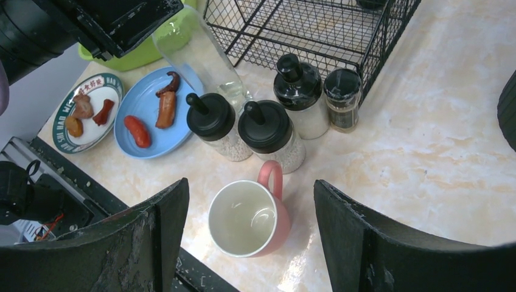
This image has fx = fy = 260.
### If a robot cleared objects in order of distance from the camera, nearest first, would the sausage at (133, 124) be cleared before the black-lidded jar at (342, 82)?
no

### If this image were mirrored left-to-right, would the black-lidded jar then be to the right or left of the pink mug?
left

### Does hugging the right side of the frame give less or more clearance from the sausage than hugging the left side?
more

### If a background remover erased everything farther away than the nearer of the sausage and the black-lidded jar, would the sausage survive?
no

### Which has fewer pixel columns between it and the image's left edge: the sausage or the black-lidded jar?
the sausage

